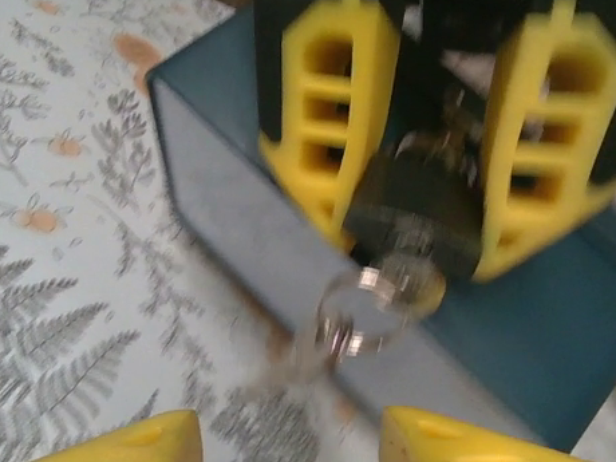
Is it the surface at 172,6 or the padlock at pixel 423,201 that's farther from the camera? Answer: The surface at 172,6
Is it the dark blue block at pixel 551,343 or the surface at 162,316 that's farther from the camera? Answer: The surface at 162,316
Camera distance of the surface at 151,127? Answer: 0.342 meters
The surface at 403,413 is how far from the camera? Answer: 0.086 meters
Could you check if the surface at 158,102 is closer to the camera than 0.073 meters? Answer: No
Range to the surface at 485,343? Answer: 0.145 meters
